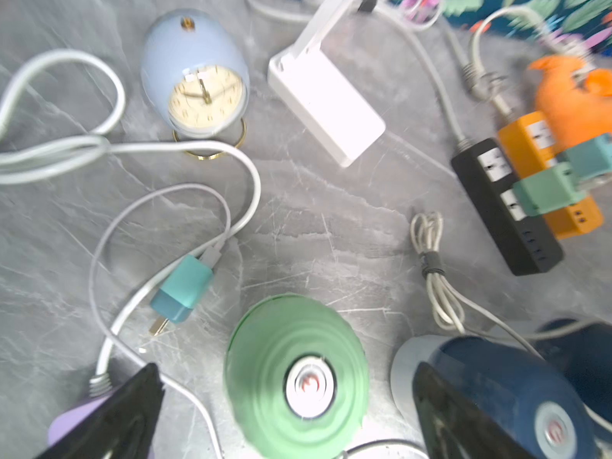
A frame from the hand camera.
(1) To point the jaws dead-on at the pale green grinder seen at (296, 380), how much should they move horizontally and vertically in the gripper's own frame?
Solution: It's 0.002m to the right and 0.036m down in the gripper's frame.
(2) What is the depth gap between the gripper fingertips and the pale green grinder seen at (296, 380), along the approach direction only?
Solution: 0.022m in the pointing direction.
